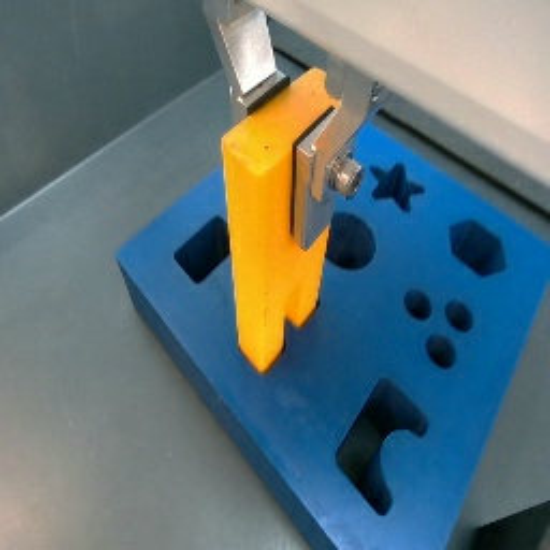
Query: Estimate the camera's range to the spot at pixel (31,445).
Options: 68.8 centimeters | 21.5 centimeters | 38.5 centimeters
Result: 21.5 centimeters
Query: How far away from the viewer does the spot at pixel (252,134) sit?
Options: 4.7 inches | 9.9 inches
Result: 4.7 inches
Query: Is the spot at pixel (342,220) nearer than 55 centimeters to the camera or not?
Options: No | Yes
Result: Yes
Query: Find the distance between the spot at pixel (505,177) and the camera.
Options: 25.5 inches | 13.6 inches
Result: 13.6 inches
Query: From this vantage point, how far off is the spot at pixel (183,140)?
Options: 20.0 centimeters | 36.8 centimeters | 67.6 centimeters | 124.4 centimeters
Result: 36.8 centimeters
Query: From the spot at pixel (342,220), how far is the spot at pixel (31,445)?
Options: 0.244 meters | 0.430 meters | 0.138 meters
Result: 0.244 meters
